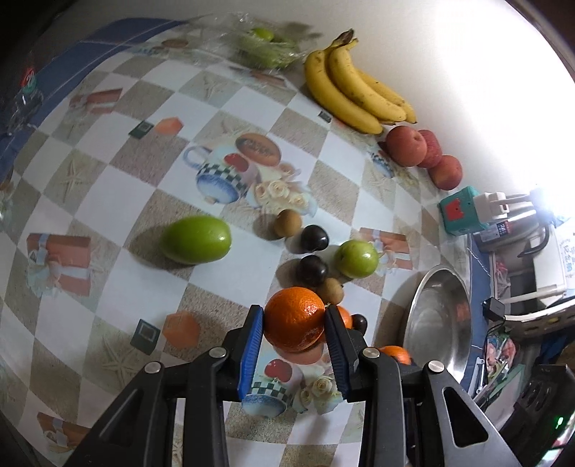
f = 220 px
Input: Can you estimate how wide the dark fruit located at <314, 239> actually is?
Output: Approximately 2.6 cm
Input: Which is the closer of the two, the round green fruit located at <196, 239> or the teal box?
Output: The round green fruit
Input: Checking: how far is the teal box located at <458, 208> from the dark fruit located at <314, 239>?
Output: Approximately 33.0 cm
